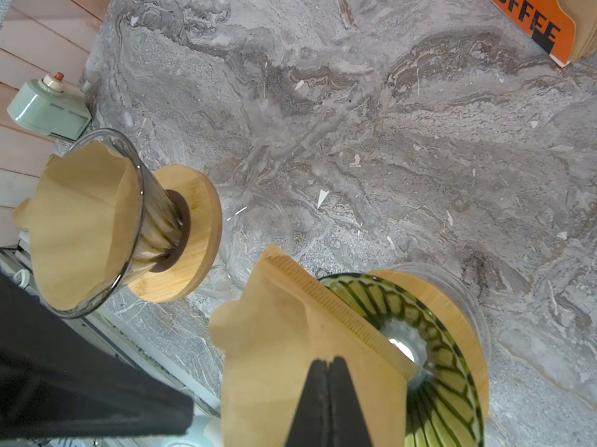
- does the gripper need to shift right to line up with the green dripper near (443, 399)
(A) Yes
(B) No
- (A) Yes
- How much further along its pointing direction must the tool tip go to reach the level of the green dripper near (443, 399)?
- 20 mm
